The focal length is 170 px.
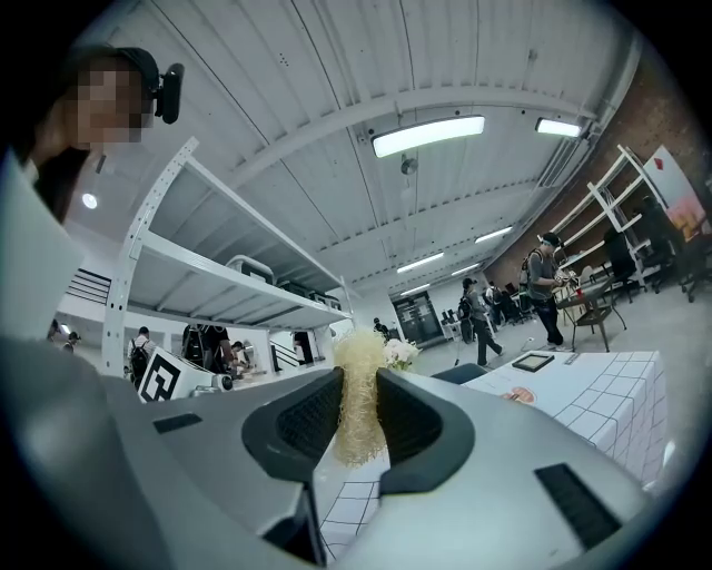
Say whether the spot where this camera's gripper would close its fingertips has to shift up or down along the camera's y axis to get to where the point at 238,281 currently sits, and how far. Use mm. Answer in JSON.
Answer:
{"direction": "up", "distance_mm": 79}

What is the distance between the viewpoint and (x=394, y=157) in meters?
1.729

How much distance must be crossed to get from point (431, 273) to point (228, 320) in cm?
464.5

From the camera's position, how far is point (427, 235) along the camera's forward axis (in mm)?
3616

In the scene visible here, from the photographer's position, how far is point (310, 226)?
2.488 meters

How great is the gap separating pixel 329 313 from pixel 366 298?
325.6cm

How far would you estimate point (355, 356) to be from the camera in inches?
4.23

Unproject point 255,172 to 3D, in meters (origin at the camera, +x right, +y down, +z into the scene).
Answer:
(-0.977, -1.086, 1.248)

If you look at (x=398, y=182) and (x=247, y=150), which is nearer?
(x=247, y=150)

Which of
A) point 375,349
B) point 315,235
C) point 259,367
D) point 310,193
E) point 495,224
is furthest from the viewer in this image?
point 495,224

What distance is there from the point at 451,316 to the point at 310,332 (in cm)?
400.5

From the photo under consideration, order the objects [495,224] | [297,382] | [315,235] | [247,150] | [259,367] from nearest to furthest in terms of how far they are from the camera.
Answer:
[297,382], [247,150], [315,235], [259,367], [495,224]

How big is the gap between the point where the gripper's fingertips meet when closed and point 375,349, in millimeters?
22

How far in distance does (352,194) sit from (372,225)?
0.828m

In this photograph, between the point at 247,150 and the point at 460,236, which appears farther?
the point at 460,236

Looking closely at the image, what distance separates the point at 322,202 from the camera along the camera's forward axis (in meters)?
2.124

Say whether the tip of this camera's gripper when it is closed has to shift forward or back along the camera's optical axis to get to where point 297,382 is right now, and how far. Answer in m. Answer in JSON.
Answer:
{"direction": "back", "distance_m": 0.023}

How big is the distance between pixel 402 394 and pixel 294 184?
2246mm

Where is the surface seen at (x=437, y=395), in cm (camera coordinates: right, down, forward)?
(3.6, 5.0, 6.6)

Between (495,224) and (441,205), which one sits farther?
(495,224)

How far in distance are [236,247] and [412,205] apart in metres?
2.659

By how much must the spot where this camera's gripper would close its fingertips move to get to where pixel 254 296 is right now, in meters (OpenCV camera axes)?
(-0.538, -0.006, 0.682)

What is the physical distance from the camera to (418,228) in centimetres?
330.2

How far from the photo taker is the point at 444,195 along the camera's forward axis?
8.340 feet

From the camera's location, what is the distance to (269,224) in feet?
3.063

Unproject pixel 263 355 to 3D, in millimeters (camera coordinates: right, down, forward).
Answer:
(-2140, 1513, 3297)

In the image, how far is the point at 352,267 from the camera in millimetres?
4131
